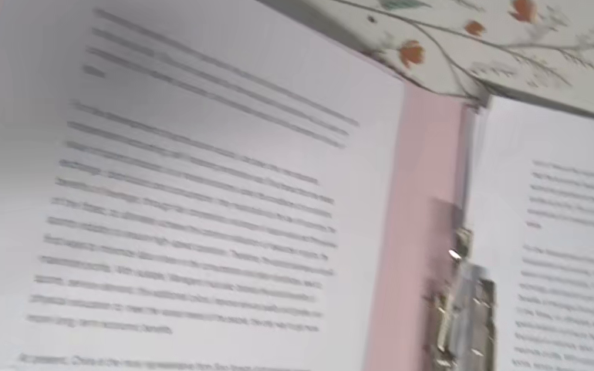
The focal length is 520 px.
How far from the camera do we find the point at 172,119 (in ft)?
0.639

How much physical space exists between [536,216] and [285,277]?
0.519ft

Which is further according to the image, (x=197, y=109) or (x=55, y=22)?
(x=197, y=109)

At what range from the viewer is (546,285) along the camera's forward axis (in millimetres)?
326

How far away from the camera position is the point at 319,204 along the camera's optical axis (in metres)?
0.256

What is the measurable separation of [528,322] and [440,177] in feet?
0.281

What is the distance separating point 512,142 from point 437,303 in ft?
0.308

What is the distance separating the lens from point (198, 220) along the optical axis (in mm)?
208

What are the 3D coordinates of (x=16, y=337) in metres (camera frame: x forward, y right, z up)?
(0.160, -0.094, -0.048)

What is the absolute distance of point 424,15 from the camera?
0.326 meters

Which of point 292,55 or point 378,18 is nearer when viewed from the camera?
point 292,55

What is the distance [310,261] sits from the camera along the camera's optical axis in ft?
0.837

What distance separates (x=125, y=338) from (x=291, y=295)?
0.085 metres

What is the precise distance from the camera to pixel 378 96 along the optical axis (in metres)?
0.283

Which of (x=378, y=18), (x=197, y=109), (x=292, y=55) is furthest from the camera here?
(x=378, y=18)

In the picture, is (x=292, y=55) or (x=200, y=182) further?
(x=292, y=55)

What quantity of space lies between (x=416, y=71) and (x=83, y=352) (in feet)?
0.770

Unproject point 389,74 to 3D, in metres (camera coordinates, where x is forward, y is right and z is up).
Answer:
(0.289, 0.045, 0.055)

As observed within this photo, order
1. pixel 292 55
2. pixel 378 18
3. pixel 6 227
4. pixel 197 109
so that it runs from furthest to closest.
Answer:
pixel 378 18 → pixel 292 55 → pixel 197 109 → pixel 6 227

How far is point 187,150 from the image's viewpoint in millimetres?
201

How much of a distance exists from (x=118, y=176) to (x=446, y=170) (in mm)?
200

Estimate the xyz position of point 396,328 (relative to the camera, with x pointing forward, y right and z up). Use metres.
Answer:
(0.302, 0.049, -0.071)

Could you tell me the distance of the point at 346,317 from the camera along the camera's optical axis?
274 millimetres
